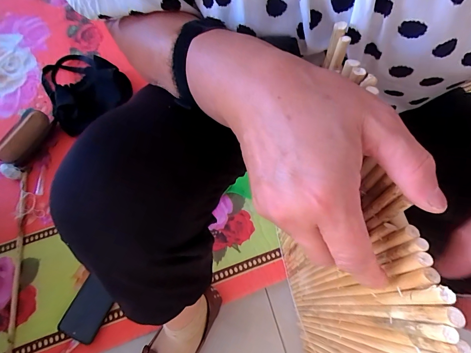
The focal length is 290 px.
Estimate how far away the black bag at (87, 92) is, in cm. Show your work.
Edges: (54, 120), (122, 72)
Actual span ≈ 23.4 cm
Span in pixels = sqrt((122 - 54)^2 + (120 - 72)^2) = 83 px
Distance from the camera = focal length * actual span / span in pixels = 290 * 23.4 / 83 = 81.8 cm
